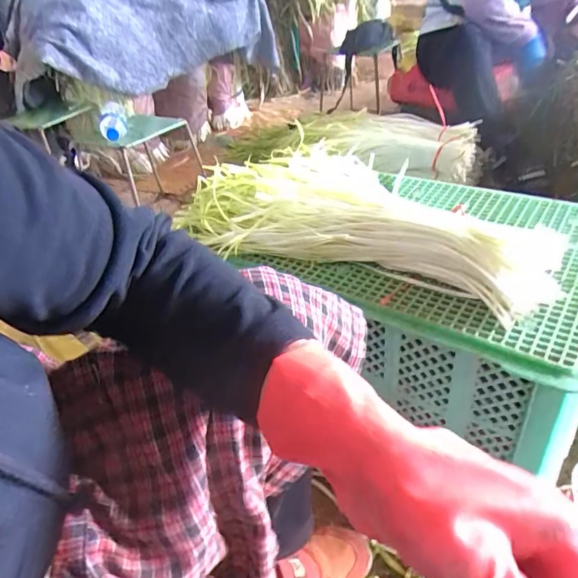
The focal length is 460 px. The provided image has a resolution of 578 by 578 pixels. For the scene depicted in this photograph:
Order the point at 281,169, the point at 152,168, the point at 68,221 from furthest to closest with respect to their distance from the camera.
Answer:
the point at 152,168 > the point at 281,169 > the point at 68,221

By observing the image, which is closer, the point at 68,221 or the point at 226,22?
the point at 68,221

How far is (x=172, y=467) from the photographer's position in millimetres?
327

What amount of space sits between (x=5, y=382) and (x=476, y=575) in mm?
216

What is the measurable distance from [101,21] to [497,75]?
148.9 cm

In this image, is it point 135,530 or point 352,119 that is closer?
point 135,530

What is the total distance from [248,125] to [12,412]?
2347 mm

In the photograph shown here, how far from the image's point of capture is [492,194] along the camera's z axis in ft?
2.57

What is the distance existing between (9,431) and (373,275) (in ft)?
1.62

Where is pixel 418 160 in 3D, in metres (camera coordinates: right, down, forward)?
(0.367, -0.365, 1.312)

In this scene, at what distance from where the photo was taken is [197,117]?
7.312 feet

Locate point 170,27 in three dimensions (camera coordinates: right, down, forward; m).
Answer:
(-0.481, -1.064, 1.882)

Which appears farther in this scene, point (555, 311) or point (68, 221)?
point (555, 311)

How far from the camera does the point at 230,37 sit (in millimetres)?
2094

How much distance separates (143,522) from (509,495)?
259mm

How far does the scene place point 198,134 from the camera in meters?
2.24

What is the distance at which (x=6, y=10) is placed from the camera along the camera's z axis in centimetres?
165.4

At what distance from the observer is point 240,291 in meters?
0.29

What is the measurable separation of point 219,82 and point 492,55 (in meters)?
1.22

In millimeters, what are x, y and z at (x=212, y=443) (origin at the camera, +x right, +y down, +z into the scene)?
(-57, 116, 345)

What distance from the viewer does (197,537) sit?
325mm

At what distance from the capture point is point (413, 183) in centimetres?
85.2

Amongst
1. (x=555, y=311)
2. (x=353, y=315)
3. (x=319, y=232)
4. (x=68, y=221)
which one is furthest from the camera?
(x=319, y=232)
